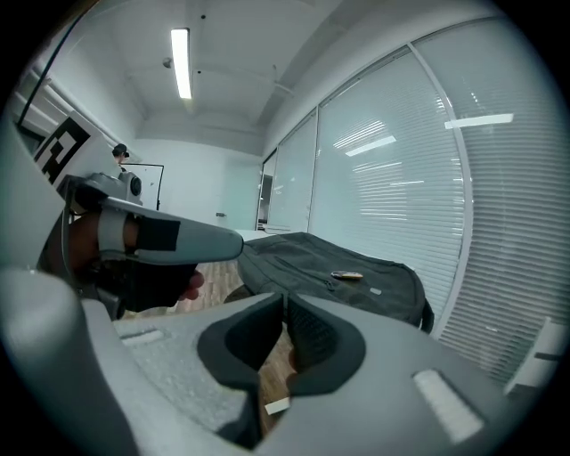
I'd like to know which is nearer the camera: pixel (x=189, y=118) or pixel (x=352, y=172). Pixel (x=352, y=172)
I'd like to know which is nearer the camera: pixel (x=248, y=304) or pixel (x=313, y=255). Pixel (x=248, y=304)
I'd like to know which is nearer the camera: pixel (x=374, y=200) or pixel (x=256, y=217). Pixel (x=374, y=200)
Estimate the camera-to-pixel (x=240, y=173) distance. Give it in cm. Roughly 284.7 cm
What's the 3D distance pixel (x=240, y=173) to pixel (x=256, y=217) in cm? Roughly 109.8 cm
